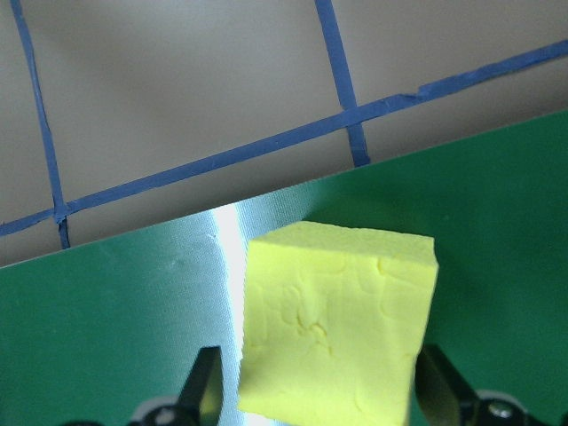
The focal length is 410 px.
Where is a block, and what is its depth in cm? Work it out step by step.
Pixel: (334, 323)
Endpoints: (244, 316), (422, 337)
Span in pixels = √((422 - 244)² + (337 - 316)²) = 179 px
Real span ≈ 6.0 cm
Depth = focal length · real span / span in pixels = 410 · 6.0 / 179 = 13.7 cm
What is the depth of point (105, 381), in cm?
23.2
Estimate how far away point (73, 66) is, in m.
0.322
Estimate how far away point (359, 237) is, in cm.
16.3
